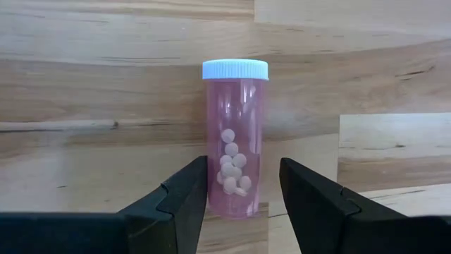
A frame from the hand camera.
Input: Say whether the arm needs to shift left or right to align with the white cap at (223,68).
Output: Looks like left.
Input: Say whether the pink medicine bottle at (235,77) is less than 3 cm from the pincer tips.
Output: No
